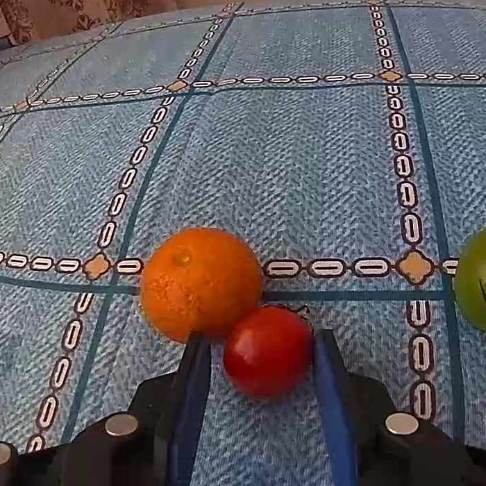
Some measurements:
Which of the dimpled round orange at pixel 201,279 or the small red tomato at pixel 266,354 would a wiper moving downward from the image's top border reach sooner?
=> the dimpled round orange
To drop the woven blue cloth at pixel 355,135 out of the shot soonest, which way should the camera pan, left or right?
=> left
Which of the dimpled round orange at pixel 201,279 or the small red tomato at pixel 266,354 has the larger y coordinate if y increases upward in the image?
=> the dimpled round orange
